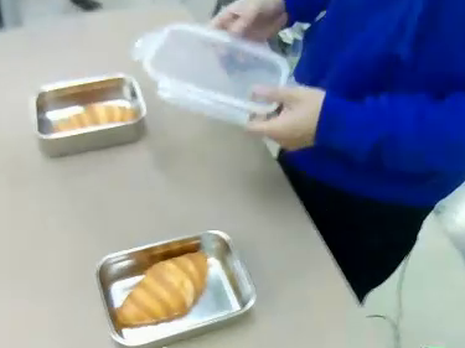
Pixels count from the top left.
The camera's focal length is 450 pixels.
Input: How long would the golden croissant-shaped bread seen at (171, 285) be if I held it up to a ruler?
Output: 4.3 inches
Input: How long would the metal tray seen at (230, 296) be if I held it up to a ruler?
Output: 7.6 inches
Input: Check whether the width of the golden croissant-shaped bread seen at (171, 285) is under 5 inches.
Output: yes
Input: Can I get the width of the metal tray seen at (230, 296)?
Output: 5.0 inches
